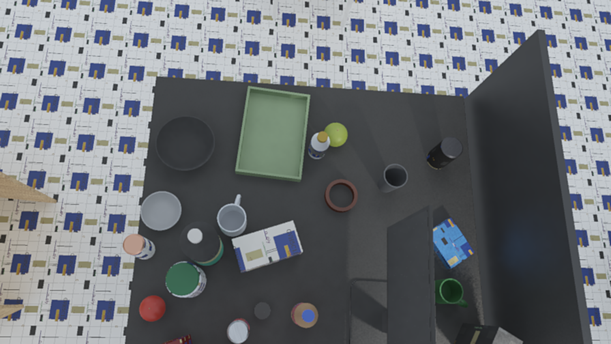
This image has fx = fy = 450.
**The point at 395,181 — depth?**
1.35 metres, roughly.

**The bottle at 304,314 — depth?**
The depth is 1.10 metres.

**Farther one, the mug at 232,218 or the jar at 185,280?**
The mug is further away.

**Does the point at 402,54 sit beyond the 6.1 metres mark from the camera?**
Nope.

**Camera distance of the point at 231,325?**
1.09 metres.

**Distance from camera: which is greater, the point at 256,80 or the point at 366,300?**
It would be the point at 256,80.

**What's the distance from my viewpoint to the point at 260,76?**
I'd estimate 2.36 metres.

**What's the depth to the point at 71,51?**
Close to 2.27 metres.

